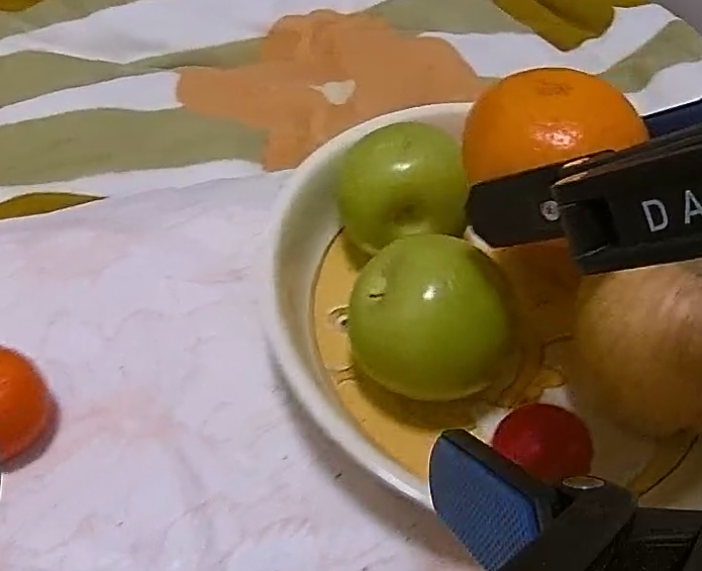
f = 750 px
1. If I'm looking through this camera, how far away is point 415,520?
~23.3 cm
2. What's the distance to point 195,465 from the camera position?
~23.9 cm
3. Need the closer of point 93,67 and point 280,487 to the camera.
Point 280,487
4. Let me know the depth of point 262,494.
~23.5 cm
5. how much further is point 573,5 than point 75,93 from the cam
~16.6 cm
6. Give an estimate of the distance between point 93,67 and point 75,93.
~5.1 cm
